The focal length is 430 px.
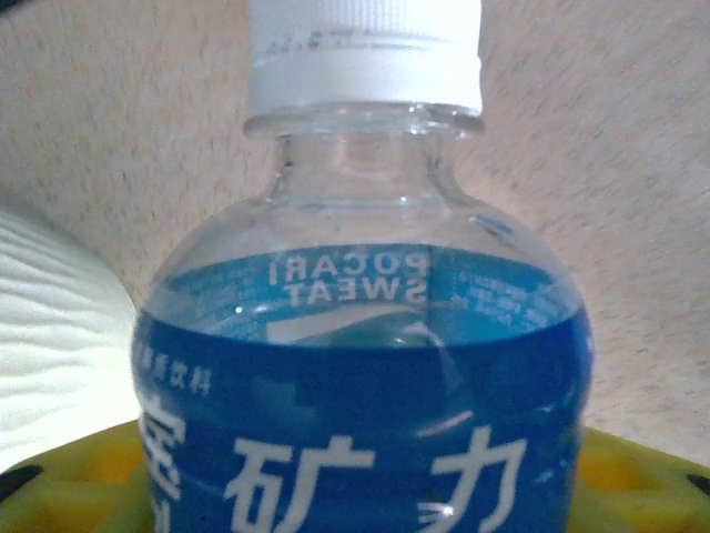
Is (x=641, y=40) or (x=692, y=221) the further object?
(x=641, y=40)

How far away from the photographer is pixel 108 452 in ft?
0.228

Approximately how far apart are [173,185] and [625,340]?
0.329 m

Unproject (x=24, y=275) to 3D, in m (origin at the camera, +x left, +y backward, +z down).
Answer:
(0.147, -0.191, 0.004)

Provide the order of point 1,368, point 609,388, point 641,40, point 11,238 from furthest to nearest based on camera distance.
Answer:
point 641,40, point 609,388, point 11,238, point 1,368

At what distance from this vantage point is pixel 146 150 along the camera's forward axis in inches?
12.56

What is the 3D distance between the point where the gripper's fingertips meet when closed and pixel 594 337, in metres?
0.246

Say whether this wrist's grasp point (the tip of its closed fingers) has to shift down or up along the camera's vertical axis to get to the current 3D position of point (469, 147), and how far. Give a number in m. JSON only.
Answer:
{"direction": "up", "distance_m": 0.120}

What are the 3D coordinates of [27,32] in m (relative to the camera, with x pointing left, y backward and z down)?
(0.262, -0.342, -0.186)

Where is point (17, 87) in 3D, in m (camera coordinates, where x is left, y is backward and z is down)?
(0.263, -0.333, -0.139)

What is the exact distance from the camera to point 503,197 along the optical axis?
0.994 feet

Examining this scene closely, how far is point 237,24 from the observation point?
33.7 cm

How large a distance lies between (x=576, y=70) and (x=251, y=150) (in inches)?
9.81

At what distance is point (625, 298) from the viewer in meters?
0.287

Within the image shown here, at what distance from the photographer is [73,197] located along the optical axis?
0.314 meters

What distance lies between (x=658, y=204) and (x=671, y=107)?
0.252 ft

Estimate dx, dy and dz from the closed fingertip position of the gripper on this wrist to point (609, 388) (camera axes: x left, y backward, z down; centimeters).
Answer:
(-16.3, -18.3, 4.5)

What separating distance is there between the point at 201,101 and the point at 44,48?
0.456ft

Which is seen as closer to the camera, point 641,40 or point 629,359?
point 629,359

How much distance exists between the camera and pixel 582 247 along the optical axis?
29.4 cm

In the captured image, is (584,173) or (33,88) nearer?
(584,173)

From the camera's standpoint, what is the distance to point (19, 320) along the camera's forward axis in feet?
0.578

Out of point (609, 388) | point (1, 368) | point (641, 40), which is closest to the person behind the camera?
point (1, 368)

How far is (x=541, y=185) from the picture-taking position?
30.3cm

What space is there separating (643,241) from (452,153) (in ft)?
0.474

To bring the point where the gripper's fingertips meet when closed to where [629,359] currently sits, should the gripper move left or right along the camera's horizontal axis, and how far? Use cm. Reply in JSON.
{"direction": "right", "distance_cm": 17.8}

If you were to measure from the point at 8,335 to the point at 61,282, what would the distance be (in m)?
0.054
